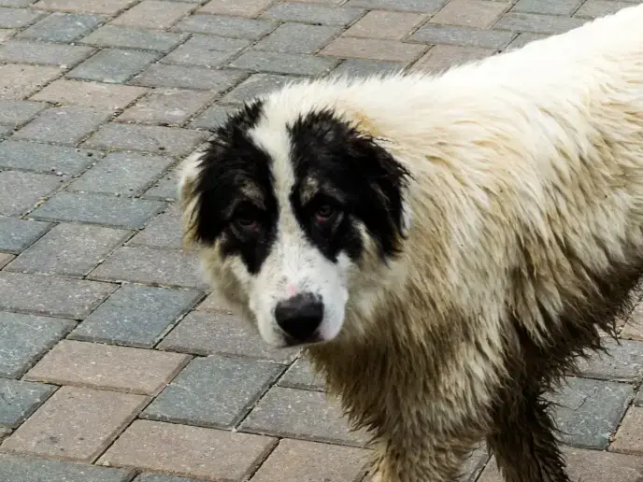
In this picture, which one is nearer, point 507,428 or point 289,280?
point 289,280

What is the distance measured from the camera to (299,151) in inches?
137

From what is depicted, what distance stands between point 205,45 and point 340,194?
13.7 feet

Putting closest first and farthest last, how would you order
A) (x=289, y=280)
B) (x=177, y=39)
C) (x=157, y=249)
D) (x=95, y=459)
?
(x=289, y=280) < (x=95, y=459) < (x=157, y=249) < (x=177, y=39)

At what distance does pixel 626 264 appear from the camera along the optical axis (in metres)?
3.91

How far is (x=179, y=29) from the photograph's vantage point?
7.74 meters

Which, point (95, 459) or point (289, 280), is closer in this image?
point (289, 280)

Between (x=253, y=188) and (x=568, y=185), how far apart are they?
76 centimetres

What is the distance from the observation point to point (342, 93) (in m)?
3.74

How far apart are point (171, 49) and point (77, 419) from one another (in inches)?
114

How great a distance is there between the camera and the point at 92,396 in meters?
5.07

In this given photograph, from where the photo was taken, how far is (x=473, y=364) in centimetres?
371

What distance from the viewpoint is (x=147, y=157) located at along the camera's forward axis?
658cm

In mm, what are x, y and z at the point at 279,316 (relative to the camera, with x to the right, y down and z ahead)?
(-83, 149, 3406)

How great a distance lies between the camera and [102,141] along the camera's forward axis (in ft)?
22.0

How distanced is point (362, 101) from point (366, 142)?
0.73 ft

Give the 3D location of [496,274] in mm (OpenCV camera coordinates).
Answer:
(384, 72, 3746)

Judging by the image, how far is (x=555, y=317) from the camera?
3848 millimetres

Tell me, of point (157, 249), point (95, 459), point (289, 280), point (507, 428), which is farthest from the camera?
point (157, 249)

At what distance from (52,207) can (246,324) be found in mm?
2567

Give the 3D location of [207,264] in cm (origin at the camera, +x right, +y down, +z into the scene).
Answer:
(-24, 5, 369)

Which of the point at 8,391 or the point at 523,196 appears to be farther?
the point at 8,391

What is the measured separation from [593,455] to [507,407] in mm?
868
